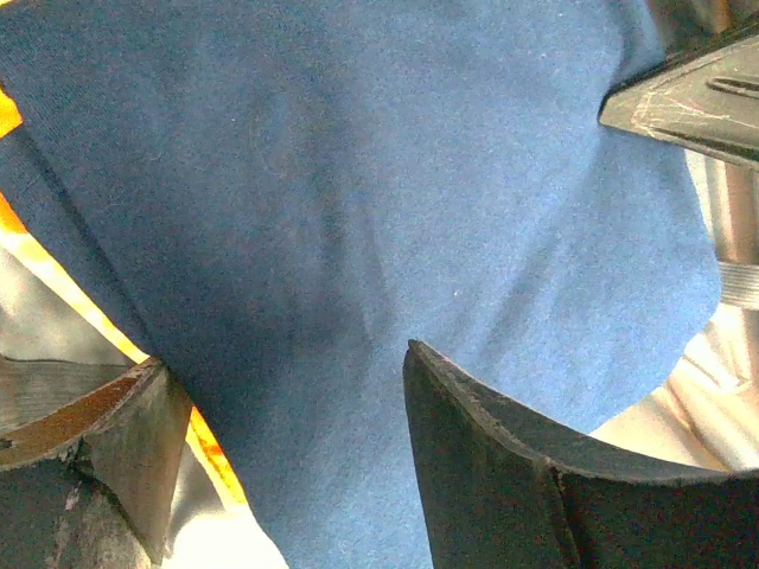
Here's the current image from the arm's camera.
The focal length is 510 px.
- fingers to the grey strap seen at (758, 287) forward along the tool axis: 0.082 metres
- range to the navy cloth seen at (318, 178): 0.154 metres
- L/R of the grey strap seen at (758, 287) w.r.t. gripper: right
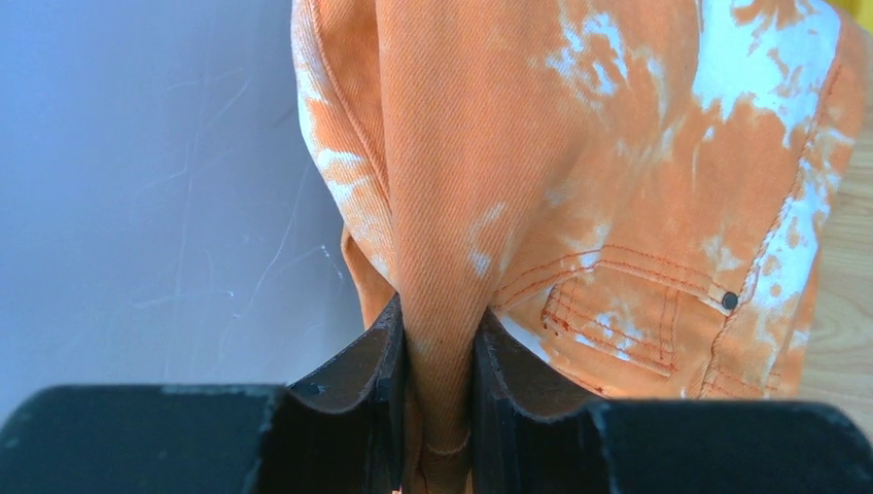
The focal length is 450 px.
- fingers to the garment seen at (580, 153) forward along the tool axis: 0.046 metres
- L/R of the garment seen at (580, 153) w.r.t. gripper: right
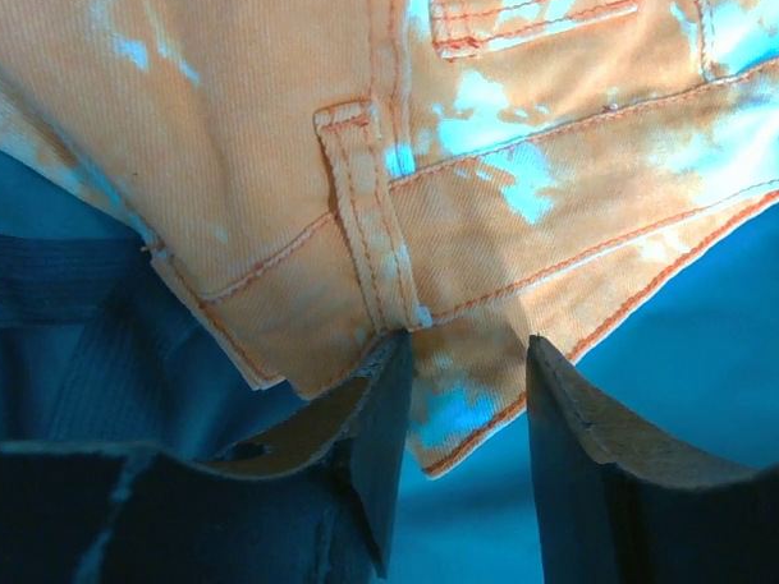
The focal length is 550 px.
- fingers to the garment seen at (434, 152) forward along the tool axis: 0.029 metres
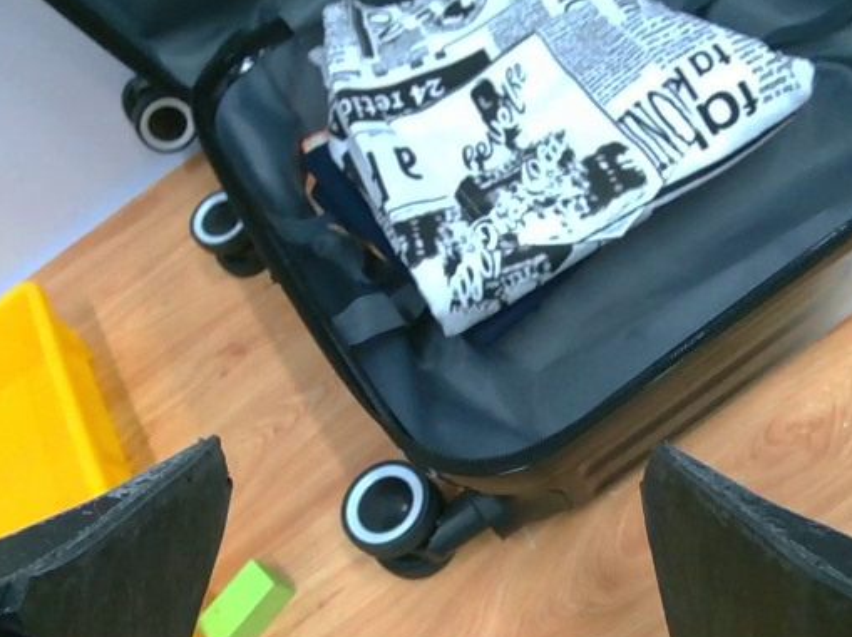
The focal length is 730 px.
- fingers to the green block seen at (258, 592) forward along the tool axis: 0.084 metres
